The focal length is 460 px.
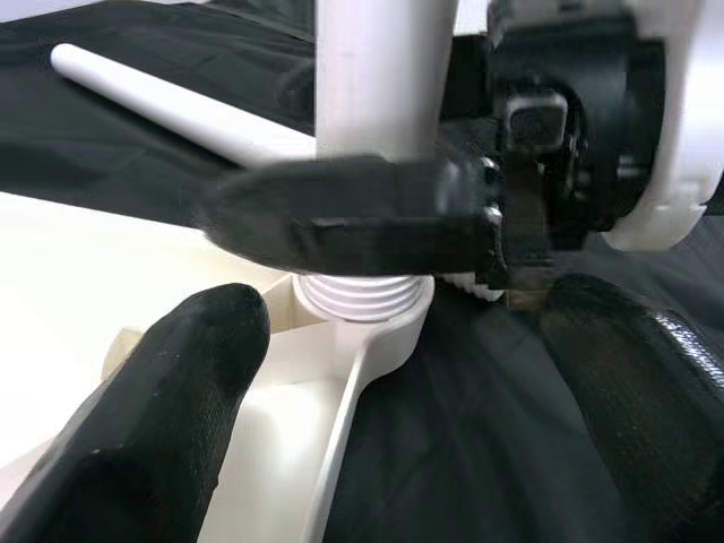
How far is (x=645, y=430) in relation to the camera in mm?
65

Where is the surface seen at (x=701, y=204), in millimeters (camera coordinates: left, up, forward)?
(-68, 13, 92)

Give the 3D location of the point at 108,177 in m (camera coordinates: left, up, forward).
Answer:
(0.132, 0.048, 0.238)

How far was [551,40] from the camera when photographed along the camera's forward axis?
8.7 centimetres

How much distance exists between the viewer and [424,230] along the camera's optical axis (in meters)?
0.086

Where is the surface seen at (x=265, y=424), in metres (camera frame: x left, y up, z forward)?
(0.034, -0.053, 0.159)

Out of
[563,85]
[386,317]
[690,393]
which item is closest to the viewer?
[690,393]

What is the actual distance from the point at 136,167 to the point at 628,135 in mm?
238

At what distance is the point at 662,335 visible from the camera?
0.222ft

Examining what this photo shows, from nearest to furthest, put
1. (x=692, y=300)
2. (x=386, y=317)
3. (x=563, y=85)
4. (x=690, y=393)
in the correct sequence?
(x=690, y=393)
(x=563, y=85)
(x=386, y=317)
(x=692, y=300)

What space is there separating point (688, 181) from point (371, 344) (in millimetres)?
99

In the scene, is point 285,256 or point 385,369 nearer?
point 285,256

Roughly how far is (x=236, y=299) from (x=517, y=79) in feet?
0.222

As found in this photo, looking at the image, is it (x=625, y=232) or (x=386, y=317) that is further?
(x=386, y=317)

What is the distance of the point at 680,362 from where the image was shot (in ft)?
0.209

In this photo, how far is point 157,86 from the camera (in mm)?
281

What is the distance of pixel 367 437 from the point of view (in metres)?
0.162

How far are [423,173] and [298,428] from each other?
0.351ft

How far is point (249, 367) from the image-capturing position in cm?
8.8

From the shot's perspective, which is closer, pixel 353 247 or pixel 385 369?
pixel 353 247

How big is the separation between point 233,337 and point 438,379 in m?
0.117

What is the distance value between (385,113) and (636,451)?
0.265ft

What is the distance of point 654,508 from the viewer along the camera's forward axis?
0.063 meters
